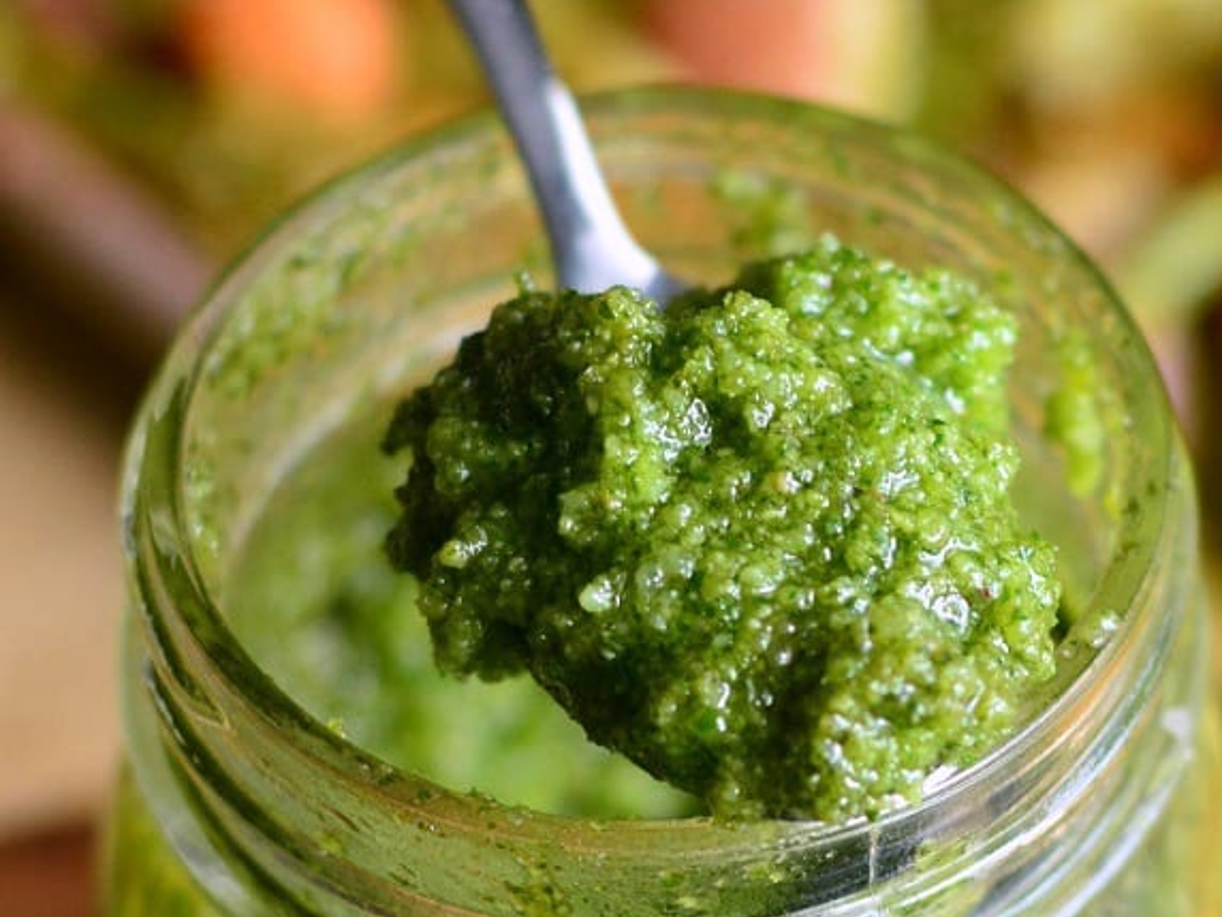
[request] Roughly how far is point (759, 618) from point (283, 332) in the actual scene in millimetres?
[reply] 60
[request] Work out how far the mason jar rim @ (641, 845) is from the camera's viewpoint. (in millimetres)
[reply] 292
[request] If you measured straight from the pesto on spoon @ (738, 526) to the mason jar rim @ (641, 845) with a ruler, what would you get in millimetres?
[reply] 22
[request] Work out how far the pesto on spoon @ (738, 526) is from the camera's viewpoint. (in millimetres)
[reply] 295
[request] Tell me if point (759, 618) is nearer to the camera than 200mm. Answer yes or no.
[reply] no
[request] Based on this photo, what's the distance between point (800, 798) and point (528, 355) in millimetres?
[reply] 36
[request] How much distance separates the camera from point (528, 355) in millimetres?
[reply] 303
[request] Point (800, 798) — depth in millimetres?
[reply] 291
